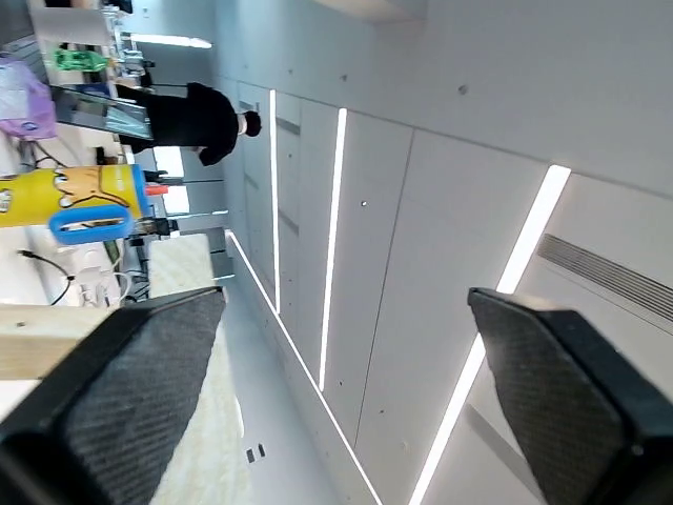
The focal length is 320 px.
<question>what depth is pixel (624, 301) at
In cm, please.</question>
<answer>149.3 cm.</answer>
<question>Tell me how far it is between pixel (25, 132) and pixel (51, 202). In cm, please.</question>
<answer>23.3 cm.</answer>
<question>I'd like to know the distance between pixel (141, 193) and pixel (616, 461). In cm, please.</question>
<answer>59.6 cm.</answer>
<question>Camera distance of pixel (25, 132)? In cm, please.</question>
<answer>54.6 cm.</answer>
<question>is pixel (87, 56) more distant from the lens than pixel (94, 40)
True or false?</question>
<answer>True.</answer>
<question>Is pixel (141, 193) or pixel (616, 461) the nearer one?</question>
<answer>Pixel (616, 461).</answer>
